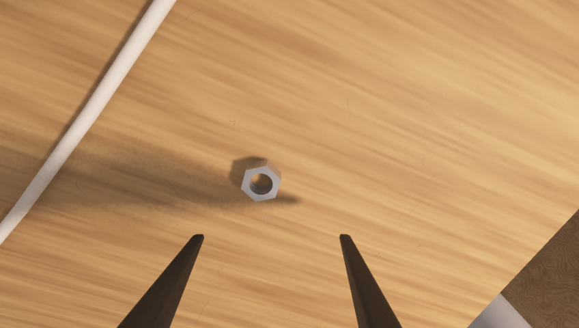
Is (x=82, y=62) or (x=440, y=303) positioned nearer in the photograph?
(x=82, y=62)

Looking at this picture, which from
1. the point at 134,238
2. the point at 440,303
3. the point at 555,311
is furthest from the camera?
the point at 555,311

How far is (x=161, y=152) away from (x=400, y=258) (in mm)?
161

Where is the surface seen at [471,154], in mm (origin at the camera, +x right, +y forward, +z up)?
(101, 145, 5)

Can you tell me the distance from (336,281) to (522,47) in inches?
6.57

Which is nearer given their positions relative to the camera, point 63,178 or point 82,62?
point 82,62

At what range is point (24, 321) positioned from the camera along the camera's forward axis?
187 millimetres

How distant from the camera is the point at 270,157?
144 millimetres

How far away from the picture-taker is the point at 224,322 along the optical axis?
191mm

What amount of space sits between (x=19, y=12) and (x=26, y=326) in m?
0.21

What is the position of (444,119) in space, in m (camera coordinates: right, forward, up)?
(0.082, 0.137, 0.023)

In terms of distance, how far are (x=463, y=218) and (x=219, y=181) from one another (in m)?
0.15

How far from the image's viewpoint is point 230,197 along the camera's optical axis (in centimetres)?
15.2

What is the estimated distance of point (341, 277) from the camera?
17.7 cm

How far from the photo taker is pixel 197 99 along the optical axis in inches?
5.17

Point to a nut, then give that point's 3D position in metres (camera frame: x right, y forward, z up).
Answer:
[259, 190], at (-0.017, 0.145, -0.015)

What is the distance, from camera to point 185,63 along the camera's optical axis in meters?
0.12

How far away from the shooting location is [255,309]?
18.7 centimetres
